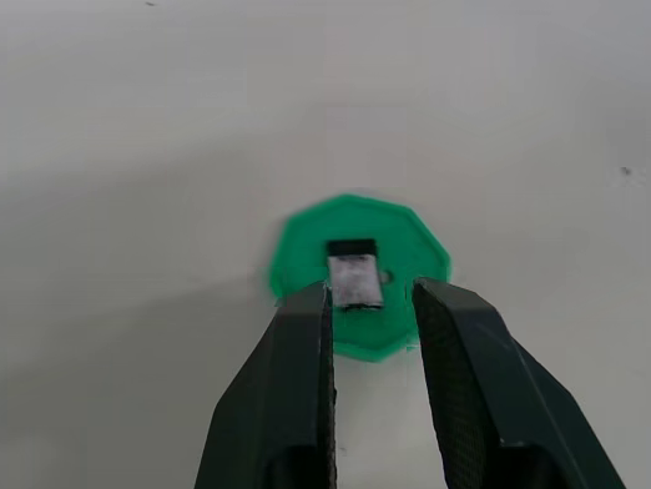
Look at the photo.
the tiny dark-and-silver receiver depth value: 5 inches
